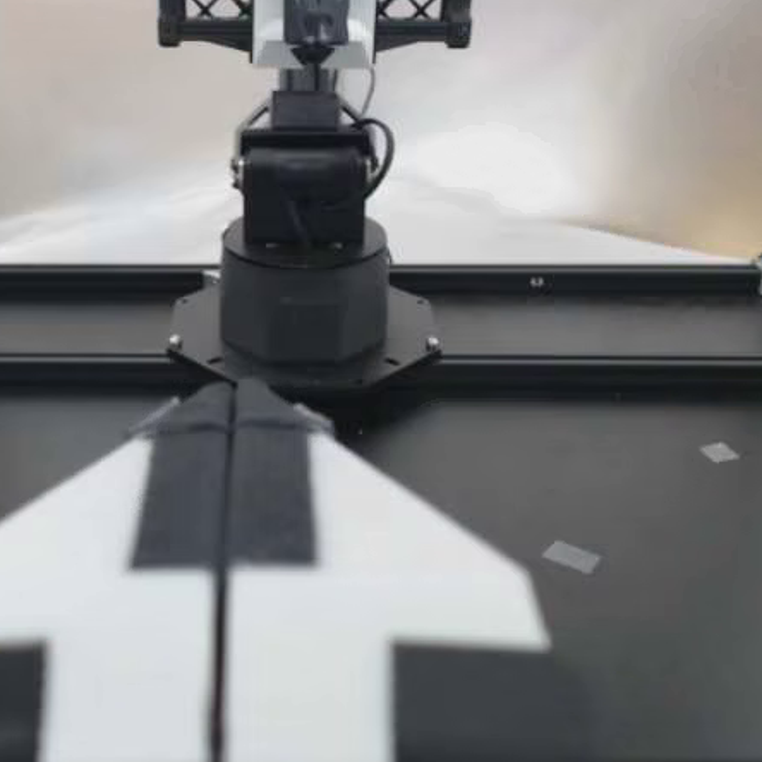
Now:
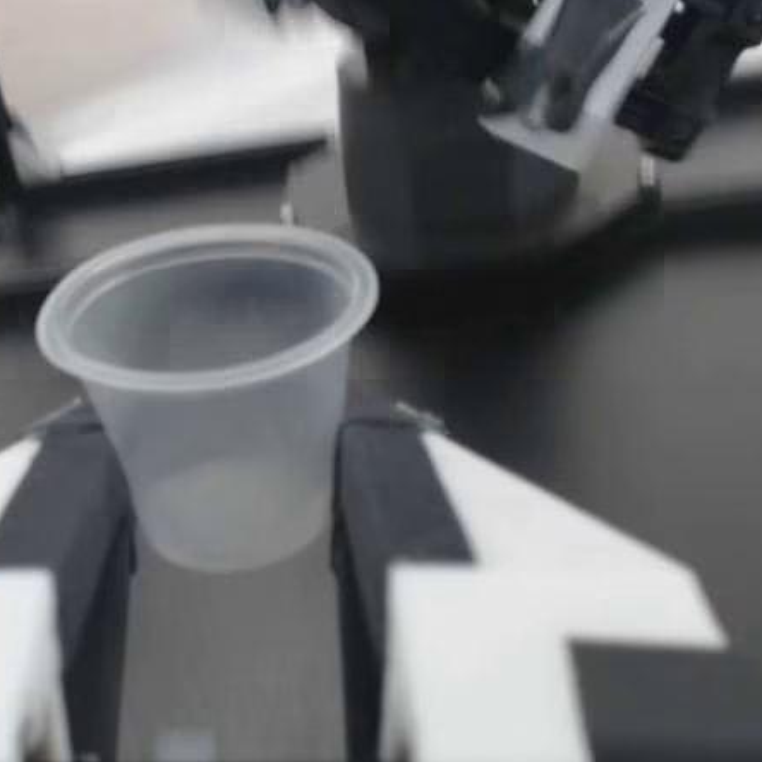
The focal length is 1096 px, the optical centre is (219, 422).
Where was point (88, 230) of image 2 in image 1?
[8, 322]
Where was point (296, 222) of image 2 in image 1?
[180, 340]
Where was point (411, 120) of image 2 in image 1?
[272, 283]
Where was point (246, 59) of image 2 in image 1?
[141, 191]
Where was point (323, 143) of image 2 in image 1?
[200, 276]
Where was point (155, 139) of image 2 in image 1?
[63, 250]
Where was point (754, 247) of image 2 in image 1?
[499, 399]
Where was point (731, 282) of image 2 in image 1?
[480, 423]
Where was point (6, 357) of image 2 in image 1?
out of view
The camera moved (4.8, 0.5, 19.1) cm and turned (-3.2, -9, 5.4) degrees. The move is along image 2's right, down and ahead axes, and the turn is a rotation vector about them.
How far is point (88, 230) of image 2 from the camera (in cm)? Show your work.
In image 1: (8, 322)
Lens distortion: small
With the camera's turn undone = (8, 322) rotated by (3.2, 9, -5.4) degrees = (171, 274)
Disparity in x = 171 - 88 = 83 px
Pixels from centre = 171 - 219 = -48 px
Depth = (focal length * move right - pixels from centre * move ahead) / disparity = (1096 * 4.8 - (-48) * 19.1) / 83 = (5260.8 - (-916.8)) / 83 = 6177.6 / 83 = 74.4 cm
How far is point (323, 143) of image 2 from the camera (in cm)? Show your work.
In image 1: (200, 276)
Lens distortion: small
With the camera's turn undone = (200, 276) rotated by (3.2, 9, -5.4) degrees = (357, 206)
Disparity in y = 206 - 143 = 63 px
Pixels from centre = 206 - 422 = -216 px
Depth = (focal length * move down - pixels from centre * move ahead) / disparity = (1096 * 0.5 - (-216) * 19.1) / 63 = (548 - (-4125.6)) / 63 = 4673.6 / 63 = 74.2 cm
